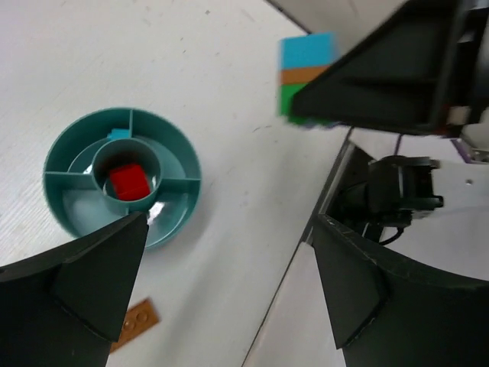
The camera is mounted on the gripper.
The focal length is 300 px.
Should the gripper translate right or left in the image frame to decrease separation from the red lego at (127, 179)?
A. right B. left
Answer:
B
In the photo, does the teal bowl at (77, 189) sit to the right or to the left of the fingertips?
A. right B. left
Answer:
B
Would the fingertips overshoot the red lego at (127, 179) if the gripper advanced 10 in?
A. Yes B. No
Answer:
A
